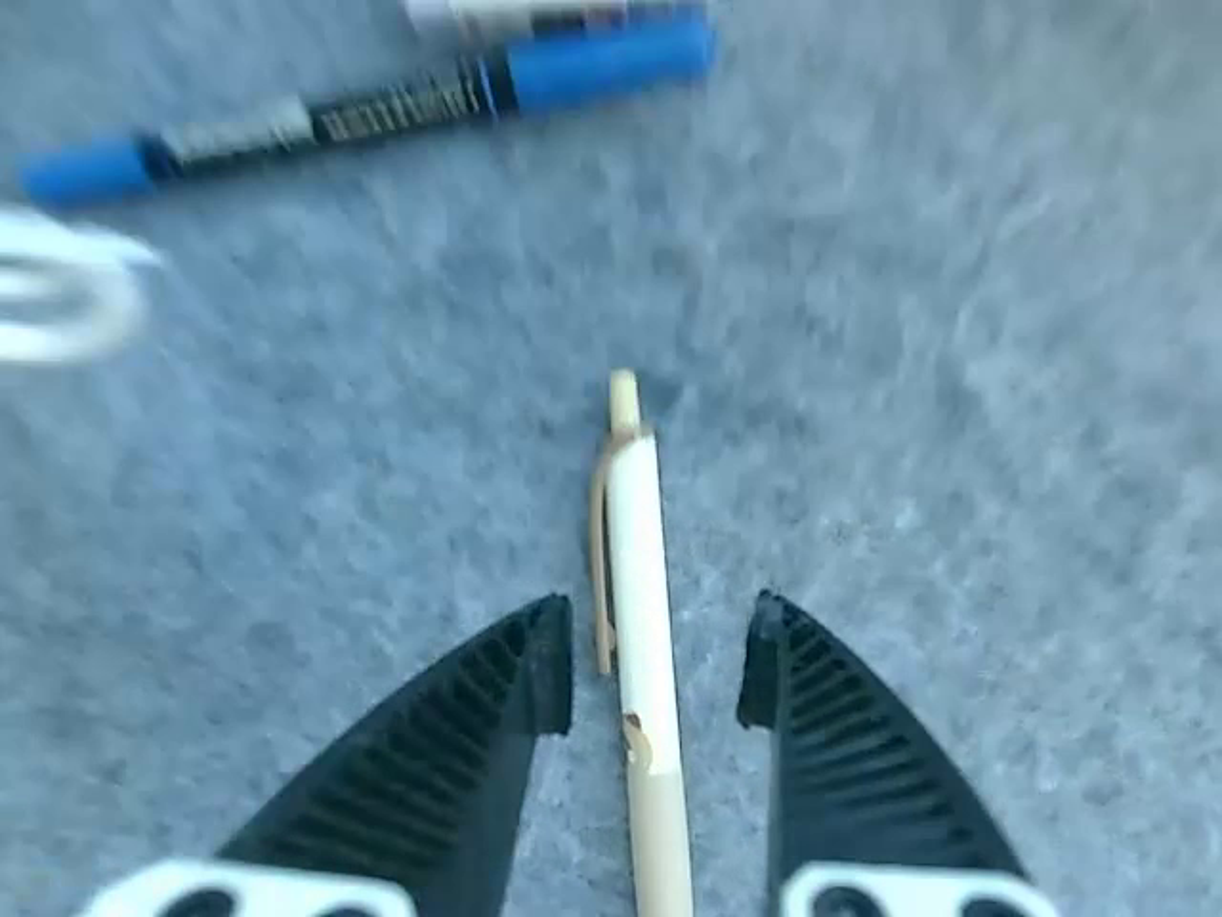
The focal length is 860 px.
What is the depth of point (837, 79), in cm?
17.5
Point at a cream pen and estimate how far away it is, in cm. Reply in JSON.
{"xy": [642, 648], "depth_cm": 16.4}
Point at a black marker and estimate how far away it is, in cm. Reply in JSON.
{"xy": [363, 115], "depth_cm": 17.3}
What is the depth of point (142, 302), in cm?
17.6
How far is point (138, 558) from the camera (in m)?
0.174
